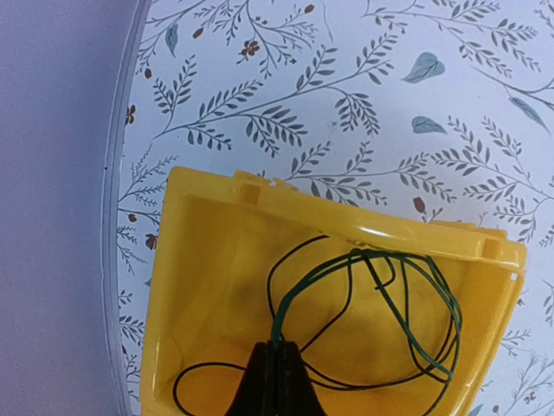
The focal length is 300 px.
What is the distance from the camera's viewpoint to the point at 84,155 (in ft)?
0.784

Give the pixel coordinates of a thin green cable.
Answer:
[407,303]

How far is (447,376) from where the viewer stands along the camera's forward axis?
13.7cm

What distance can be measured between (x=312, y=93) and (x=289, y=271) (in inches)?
4.37

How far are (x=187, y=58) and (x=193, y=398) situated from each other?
0.219 metres

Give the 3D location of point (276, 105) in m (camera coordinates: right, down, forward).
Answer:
(0.001, -0.062, 0.180)

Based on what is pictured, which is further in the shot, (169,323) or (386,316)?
(386,316)

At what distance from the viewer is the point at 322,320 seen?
0.560 ft

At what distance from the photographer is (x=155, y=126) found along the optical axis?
20.0cm

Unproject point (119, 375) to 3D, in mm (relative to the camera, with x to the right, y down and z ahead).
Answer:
(-169, 187, 254)

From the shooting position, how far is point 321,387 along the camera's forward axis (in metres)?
0.161

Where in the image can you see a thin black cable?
(284,257)

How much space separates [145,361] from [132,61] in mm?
236

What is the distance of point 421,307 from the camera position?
0.157 metres

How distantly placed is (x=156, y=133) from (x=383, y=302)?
0.629 feet

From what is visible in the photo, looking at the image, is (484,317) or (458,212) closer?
(484,317)

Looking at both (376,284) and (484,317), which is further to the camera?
(376,284)

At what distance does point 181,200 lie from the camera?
109mm

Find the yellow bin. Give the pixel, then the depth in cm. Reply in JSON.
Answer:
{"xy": [208, 251], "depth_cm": 14.2}

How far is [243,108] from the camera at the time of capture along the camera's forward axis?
0.185 meters
